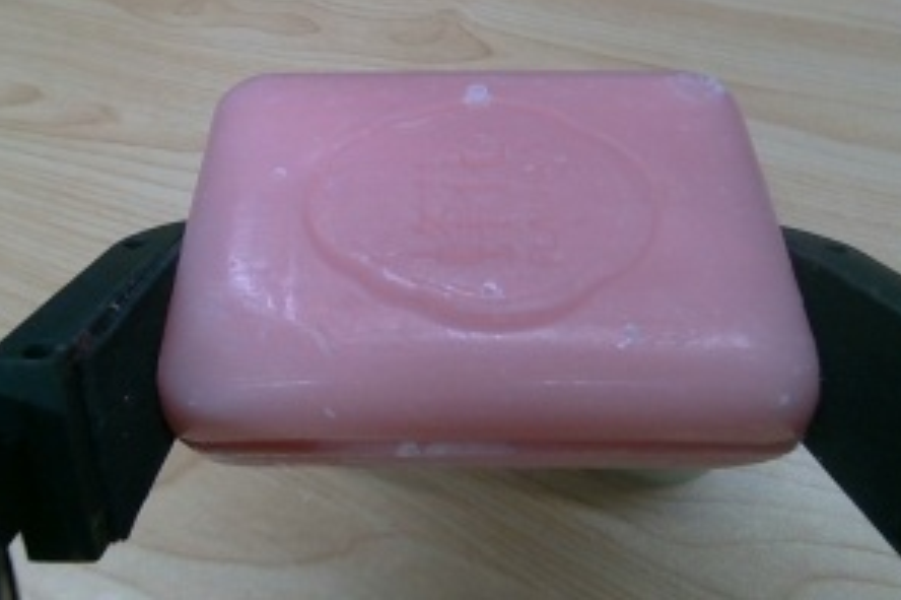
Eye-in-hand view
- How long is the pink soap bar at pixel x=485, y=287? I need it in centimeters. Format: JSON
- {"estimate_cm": 7.4}
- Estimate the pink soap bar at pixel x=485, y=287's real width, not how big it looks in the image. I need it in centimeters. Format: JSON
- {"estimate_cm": 5.1}
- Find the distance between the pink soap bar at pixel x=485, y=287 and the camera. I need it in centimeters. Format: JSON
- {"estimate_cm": 7.6}
